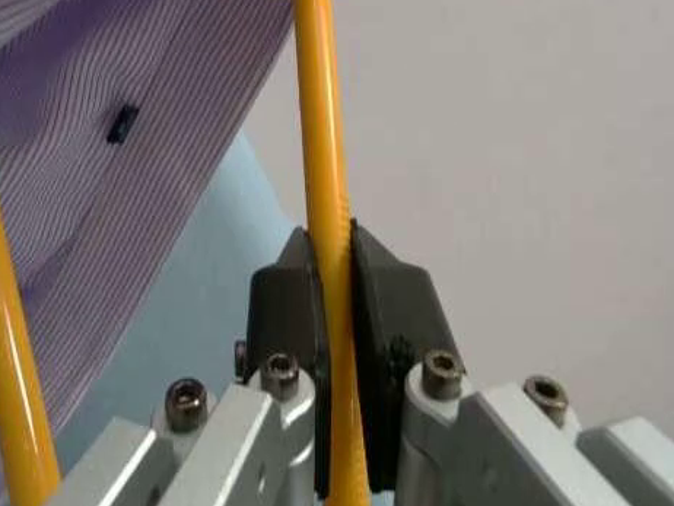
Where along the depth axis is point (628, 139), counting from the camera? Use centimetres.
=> 58.3 centimetres.
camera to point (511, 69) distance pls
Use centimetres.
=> 57.5 centimetres.
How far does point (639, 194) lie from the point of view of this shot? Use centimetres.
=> 58.8 centimetres.
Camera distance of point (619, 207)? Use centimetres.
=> 58.9 centimetres.
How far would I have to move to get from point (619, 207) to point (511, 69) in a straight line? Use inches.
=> 6.9 inches.
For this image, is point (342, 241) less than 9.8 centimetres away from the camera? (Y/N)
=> N.
